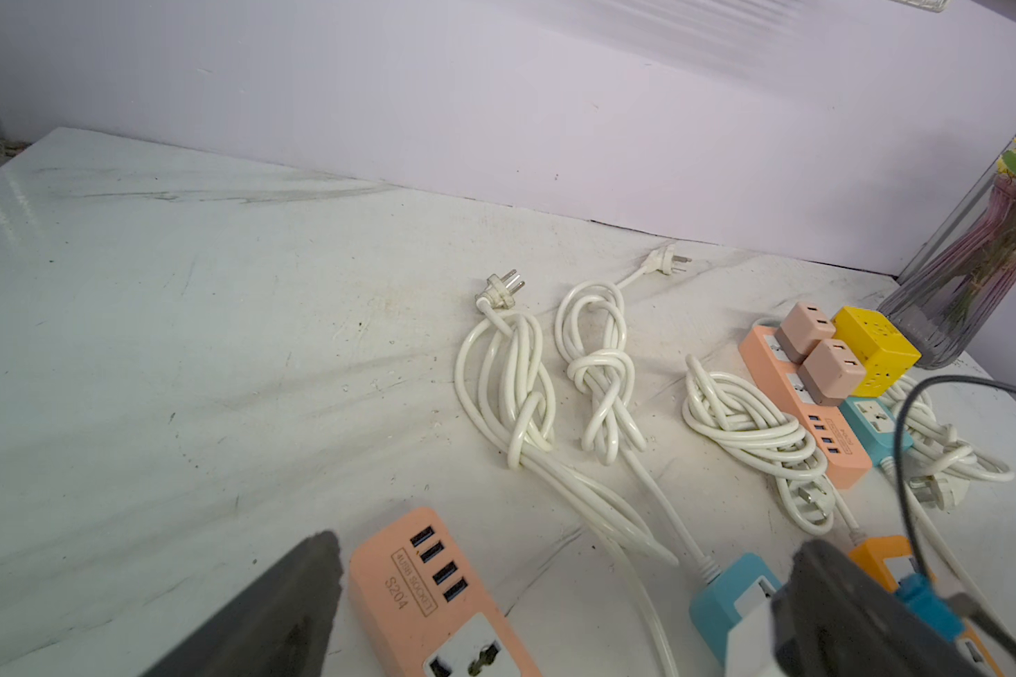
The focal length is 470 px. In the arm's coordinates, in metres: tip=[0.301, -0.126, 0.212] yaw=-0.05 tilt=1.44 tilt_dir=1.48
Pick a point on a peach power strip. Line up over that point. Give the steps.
Peach power strip: at (465, 675)
Where the gripper would land: below the image
Error right in the image ≈ -0.002 m
Error up in the image ≈ 0.034 m
Image right, in the arm's axes = (cos(yaw), sin(yaw)) = (cos(-0.05), sin(-0.05)) = (0.999, -0.050)
Image up, in the arm's axes = (-sin(yaw), cos(yaw)) = (0.050, 0.999)
Move = error right * image right + error up * image up = -0.002 * (0.999, -0.050) + 0.034 * (0.050, 0.999) = (0.000, 0.034) m
New position = tip + move = (0.301, -0.126) + (0.000, 0.034) = (0.301, -0.092) m
Length of the move = sqrt(0.000^2 + 0.034^2) = 0.034 m
Lined up already (within 0.02 m)? 0.034 >= 0.02, so no
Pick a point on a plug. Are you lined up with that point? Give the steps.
Plug: at (746, 585)
Where the gripper would land: below the image
Error right in the image ≈ 0.162 m
Error up in the image ≈ 0.094 m
Image right, in the arm's axes = (cos(yaw), sin(yaw)) = (cos(-0.05), sin(-0.05)) = (0.999, -0.050)
Image up, in the arm's axes = (-sin(yaw), cos(yaw)) = (0.050, 0.999)
Move = error right * image right + error up * image up = 0.162 * (0.999, -0.050) + 0.094 * (0.050, 0.999) = (0.167, 0.086) m
New position = tip + move = (0.301, -0.126) + (0.167, 0.086) = (0.468, -0.040) m
Length of the move = sqrt(0.167^2 + 0.086^2) = 0.188 m
Lined up (within 0.02 m)? 0.188 >= 0.02, so no
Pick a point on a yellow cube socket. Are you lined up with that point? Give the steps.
Yellow cube socket: at (866, 331)
Where the gripper would land: below the image
Error right in the image ≈ 0.316 m
Error up in the image ≈ 0.296 m
Image right, in the arm's axes = (cos(yaw), sin(yaw)) = (cos(-0.05), sin(-0.05)) = (0.999, -0.050)
Image up, in the arm's axes = (-sin(yaw), cos(yaw)) = (0.050, 0.999)
Move = error right * image right + error up * image up = 0.316 * (0.999, -0.050) + 0.296 * (0.050, 0.999) = (0.330, 0.280) m
New position = tip + move = (0.301, -0.126) + (0.330, 0.280) = (0.631, 0.154) m
Length of the move = sqrt(0.330^2 + 0.280^2) = 0.433 m
Lined up (within 0.02 m)? 0.433 >= 0.02, so no
